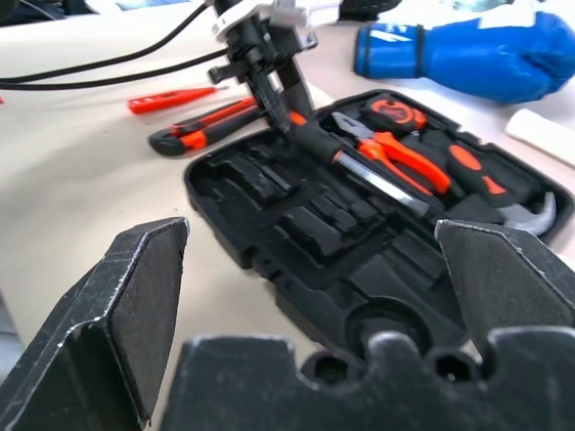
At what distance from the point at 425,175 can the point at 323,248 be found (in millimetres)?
138

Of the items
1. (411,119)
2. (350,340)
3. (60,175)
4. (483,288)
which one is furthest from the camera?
(411,119)

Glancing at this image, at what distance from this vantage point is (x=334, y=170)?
14.00 inches

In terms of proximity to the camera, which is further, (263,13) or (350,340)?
(263,13)

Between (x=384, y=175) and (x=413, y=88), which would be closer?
(x=384, y=175)

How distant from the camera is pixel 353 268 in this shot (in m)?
0.284

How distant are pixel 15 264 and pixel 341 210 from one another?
9.32 inches

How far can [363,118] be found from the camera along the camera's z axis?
41.6 cm

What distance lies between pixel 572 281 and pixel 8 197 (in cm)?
37.3

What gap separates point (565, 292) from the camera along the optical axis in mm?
61

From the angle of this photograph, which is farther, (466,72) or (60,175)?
(466,72)

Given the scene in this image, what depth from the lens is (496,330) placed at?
7.5 cm

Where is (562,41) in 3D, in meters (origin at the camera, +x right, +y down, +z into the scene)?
(0.298, -0.189, 0.436)

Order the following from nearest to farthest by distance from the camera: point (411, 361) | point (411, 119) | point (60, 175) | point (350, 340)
1. point (411, 361)
2. point (350, 340)
3. point (60, 175)
4. point (411, 119)

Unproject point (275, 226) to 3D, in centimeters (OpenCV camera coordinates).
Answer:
(-0.9, 0.9, 31.4)

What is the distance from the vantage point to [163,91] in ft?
1.522

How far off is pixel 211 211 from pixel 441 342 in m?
0.180

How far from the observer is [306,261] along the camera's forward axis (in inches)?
11.58

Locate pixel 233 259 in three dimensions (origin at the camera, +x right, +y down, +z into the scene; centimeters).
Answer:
(-3.9, 3.2, 29.1)

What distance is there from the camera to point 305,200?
33.1 centimetres

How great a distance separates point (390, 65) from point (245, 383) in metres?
0.525

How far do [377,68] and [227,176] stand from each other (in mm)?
281

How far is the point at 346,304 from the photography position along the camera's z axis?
263 millimetres
